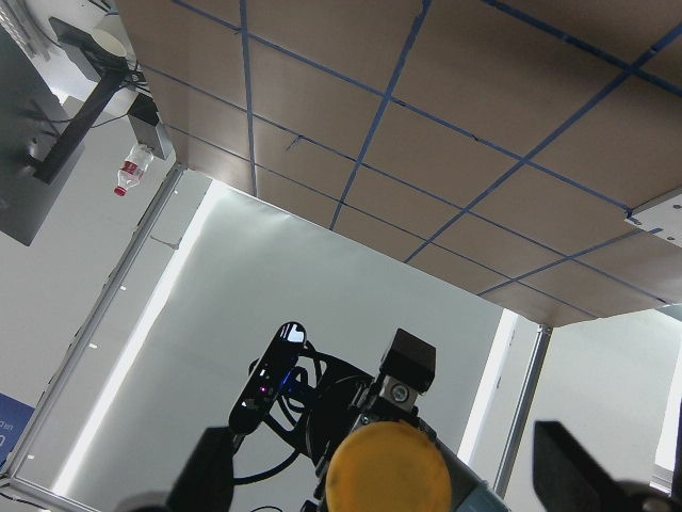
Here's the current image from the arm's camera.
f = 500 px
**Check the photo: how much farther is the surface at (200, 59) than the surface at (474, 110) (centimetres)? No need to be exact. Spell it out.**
sixteen centimetres

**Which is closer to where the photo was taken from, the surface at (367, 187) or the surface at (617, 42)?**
the surface at (617, 42)

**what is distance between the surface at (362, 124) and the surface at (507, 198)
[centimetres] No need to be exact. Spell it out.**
thirty centimetres

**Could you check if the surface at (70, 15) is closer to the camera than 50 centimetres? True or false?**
false

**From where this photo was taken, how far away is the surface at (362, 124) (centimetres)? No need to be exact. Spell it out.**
eighty-seven centimetres

